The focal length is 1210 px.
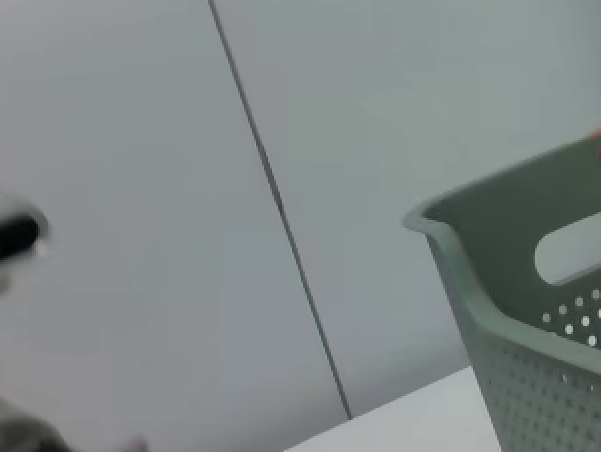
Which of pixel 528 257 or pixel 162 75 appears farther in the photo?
pixel 162 75

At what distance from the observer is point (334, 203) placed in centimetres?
93.5

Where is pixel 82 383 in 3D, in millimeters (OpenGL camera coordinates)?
(-158, -113, -904)

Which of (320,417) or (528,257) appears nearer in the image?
(528,257)

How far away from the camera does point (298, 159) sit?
0.92 metres

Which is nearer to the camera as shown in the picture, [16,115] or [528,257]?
[528,257]

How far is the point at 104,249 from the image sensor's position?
2.937 ft

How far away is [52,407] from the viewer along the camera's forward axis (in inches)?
35.42

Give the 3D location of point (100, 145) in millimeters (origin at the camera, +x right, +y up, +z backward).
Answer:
(-145, 59, -885)

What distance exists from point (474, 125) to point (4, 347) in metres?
0.39

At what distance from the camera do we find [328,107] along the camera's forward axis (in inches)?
36.39

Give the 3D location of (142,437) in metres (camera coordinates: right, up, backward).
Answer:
(-0.116, -0.155, -0.921)

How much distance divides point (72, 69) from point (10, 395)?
0.24 meters

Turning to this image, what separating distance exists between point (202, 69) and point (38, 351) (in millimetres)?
235

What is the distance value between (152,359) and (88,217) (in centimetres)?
11.7

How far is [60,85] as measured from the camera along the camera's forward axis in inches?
34.34

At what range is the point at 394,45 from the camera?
3.053 ft

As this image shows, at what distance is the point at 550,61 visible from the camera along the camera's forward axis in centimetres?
96.3

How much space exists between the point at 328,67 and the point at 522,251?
1.194 ft

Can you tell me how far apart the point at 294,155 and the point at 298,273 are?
9.1cm

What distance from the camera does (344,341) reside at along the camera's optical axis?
37.45 inches
